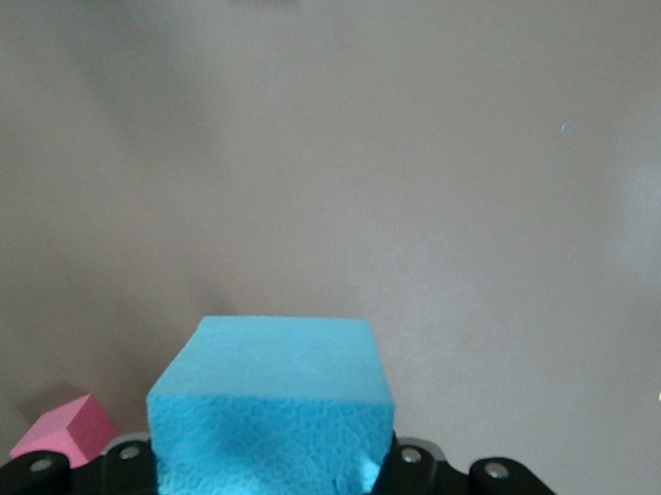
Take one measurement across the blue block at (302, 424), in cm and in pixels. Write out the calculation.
True span ≈ 5.9 cm
Endpoints: (149, 424), (392, 424)
Span in the image = 392 - 149 = 243 px
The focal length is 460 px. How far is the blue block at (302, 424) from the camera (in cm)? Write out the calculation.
Depth = focal length × true span / span in the image = 460 × 5.9 / 243 = 11.2 cm
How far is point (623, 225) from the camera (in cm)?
46.3
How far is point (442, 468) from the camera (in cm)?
11.5
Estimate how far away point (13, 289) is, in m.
0.437
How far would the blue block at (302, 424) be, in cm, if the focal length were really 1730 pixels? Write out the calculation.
Depth = focal length × true span / span in the image = 1730 × 5.9 / 243 = 42.0 cm
